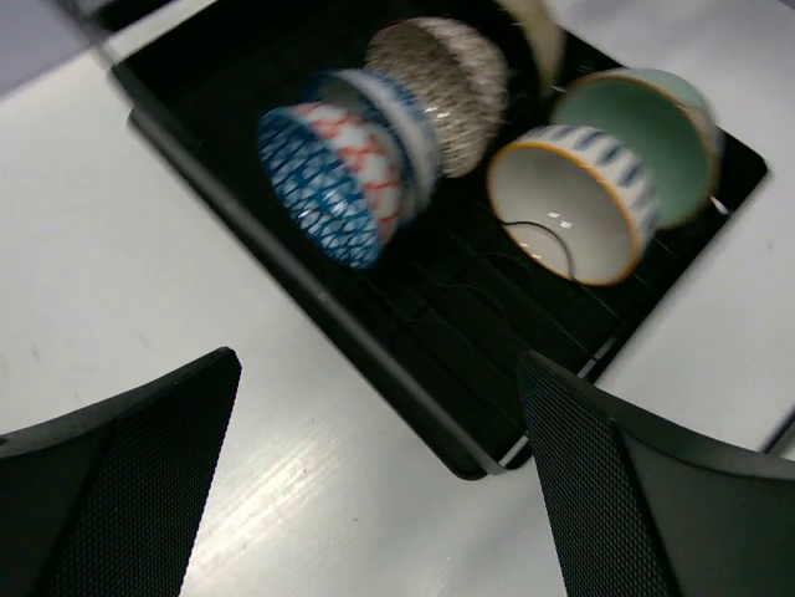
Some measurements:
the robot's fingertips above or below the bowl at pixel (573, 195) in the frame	below
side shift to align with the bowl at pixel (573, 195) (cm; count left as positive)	-12.6
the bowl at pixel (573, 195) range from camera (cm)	33.5
